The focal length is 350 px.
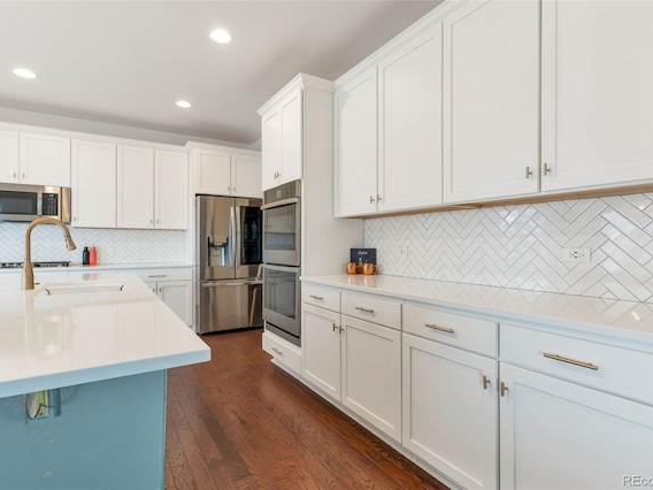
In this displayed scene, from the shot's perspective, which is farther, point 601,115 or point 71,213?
point 71,213

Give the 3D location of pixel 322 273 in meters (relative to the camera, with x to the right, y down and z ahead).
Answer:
(-0.03, 0.22, 2.76)

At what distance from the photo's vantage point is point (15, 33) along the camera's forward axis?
255 centimetres

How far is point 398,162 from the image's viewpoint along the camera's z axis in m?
2.21

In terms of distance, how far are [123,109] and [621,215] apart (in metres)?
4.51

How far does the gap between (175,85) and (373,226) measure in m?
2.32

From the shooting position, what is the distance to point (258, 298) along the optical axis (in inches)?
181

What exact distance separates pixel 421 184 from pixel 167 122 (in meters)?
3.65

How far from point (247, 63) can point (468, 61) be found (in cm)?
192

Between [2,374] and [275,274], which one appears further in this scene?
[275,274]

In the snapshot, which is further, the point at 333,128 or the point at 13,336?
the point at 333,128

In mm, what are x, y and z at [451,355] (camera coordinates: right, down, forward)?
(543, 482, 1534)

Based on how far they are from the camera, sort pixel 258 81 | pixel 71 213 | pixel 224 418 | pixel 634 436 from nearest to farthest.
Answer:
1. pixel 634 436
2. pixel 224 418
3. pixel 258 81
4. pixel 71 213

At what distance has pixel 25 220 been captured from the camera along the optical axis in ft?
12.2

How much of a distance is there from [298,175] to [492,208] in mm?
1381

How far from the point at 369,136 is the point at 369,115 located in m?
0.14

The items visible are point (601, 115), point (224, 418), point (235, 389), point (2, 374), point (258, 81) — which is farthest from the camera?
point (258, 81)

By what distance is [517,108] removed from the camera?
1.57 meters

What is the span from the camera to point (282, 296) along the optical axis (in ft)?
9.78

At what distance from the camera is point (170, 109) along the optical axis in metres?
3.98

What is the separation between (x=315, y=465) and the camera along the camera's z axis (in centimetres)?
179

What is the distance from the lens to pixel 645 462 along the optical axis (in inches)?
39.6

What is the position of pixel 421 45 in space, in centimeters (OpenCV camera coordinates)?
(55, -115, 203)
